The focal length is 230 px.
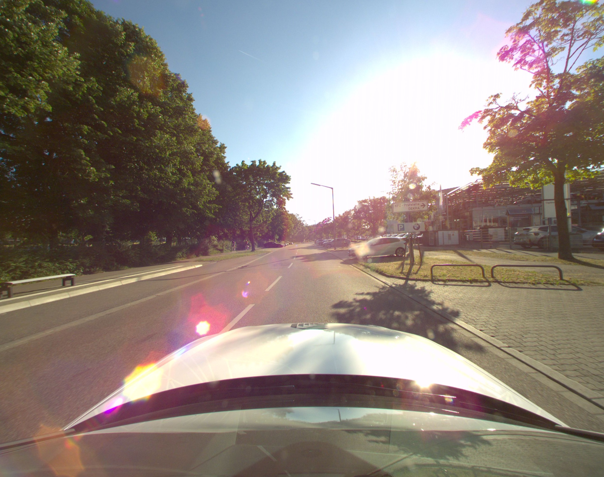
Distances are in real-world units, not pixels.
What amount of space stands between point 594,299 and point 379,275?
5.45 m

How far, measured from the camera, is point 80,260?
12077 mm

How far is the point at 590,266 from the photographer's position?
815 centimetres

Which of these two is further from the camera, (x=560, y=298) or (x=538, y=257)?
(x=538, y=257)

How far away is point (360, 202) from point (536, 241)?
2208 centimetres

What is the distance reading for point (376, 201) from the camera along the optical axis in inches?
1404

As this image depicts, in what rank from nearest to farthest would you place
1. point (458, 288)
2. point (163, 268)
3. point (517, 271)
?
1. point (458, 288)
2. point (517, 271)
3. point (163, 268)

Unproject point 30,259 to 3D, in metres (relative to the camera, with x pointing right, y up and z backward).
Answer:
(-12.02, -0.98, -9.87)

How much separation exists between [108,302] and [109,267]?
9707 mm

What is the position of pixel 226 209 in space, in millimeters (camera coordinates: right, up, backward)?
(-9027, 3061, -25507)

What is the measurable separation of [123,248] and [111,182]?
570 centimetres

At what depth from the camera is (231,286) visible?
331 inches

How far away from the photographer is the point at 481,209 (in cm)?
3190

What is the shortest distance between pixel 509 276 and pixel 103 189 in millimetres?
20220

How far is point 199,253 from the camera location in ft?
84.3

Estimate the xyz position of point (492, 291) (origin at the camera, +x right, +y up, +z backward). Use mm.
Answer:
(4887, -1402, -5926)

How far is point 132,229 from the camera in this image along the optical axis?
72.9 feet

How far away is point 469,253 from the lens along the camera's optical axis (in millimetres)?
15179

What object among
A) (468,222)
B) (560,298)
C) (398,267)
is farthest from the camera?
(468,222)

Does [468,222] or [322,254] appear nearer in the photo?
[322,254]

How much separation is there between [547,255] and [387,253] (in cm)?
809

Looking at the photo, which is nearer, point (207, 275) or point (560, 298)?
point (560, 298)

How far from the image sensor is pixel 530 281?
6404mm
